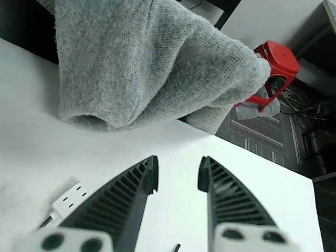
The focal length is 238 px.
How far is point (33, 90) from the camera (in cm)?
42.4
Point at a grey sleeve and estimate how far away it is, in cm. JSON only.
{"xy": [142, 68], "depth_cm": 26.4}
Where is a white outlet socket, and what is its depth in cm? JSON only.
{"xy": [68, 198], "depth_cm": 35.3}
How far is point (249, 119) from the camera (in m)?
1.657
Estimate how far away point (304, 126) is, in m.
1.845
